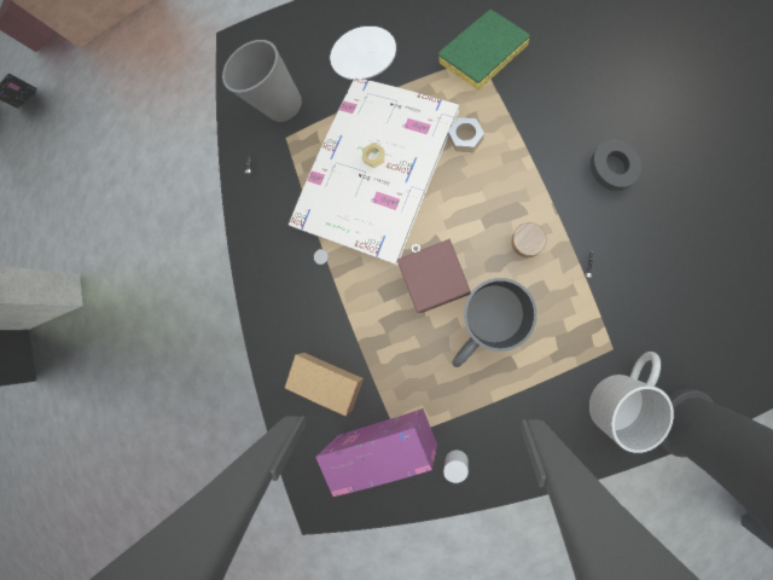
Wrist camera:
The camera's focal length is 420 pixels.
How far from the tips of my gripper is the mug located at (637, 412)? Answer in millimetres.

about 425 mm

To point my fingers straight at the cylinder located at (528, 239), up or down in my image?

up

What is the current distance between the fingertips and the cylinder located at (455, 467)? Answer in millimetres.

about 335 mm

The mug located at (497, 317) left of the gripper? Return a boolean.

false

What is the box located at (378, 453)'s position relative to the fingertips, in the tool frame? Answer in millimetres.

53 mm to the left / 174 mm down / 220 mm forward

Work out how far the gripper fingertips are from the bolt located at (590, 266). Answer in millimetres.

about 390 mm

